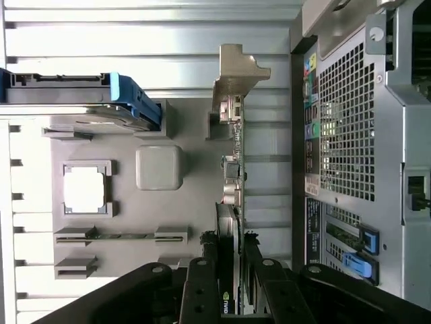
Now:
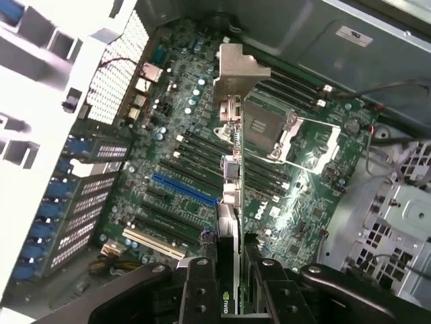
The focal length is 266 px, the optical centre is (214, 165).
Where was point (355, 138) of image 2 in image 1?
out of view
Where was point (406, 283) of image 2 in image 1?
out of view
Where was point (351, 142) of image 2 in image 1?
out of view
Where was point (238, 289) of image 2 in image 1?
moved
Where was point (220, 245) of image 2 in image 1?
on the gripper
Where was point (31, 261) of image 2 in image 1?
out of view
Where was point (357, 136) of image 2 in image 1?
out of view
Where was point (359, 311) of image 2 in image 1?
on the gripper
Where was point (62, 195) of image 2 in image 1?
hidden
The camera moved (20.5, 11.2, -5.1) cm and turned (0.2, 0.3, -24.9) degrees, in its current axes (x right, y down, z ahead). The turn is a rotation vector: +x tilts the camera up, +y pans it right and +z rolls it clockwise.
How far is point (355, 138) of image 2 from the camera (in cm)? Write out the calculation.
Same point in image 1: out of view, so can't triangulate
Depth ≈ 35.1 cm
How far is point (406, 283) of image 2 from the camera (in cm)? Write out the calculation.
Same point in image 1: out of view, so can't triangulate
Depth ≈ 28.3 cm
